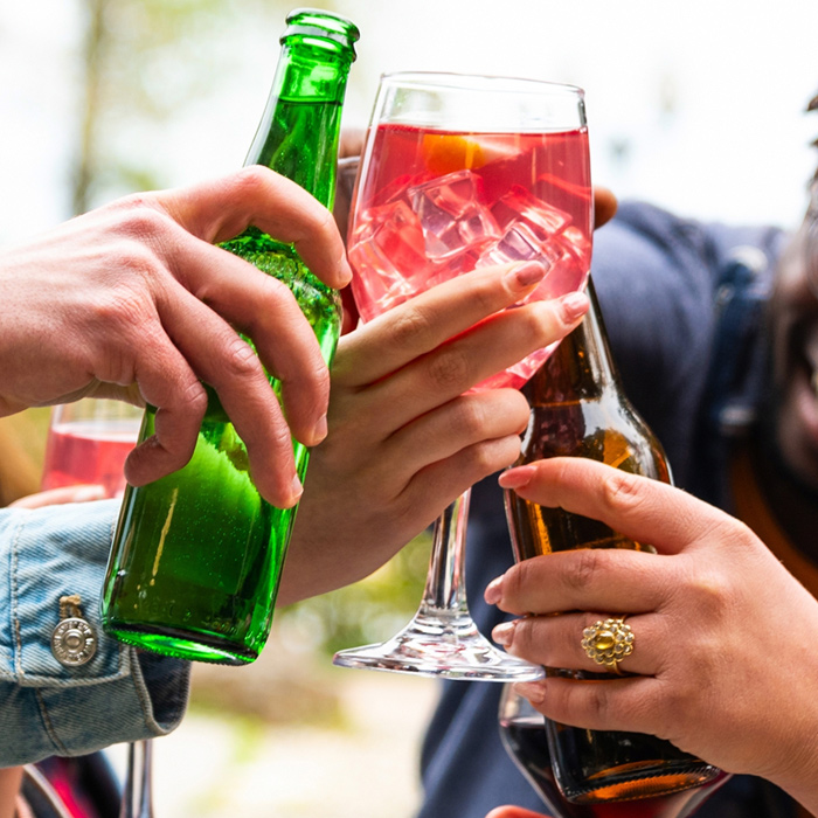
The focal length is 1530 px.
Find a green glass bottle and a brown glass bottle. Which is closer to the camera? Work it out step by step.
Green glass bottle: at (214, 500), depth ≈ 52.3 cm
Brown glass bottle: at (538, 531), depth ≈ 57.6 cm
Comparison: 52.3 < 57.6
Closer to the camera: green glass bottle
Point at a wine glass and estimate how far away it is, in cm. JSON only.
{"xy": [441, 231], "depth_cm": 49.7}
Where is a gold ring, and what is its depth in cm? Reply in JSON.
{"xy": [608, 642], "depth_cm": 52.6}
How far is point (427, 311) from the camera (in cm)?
50.0
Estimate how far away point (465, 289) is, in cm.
49.3
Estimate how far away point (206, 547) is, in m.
0.520
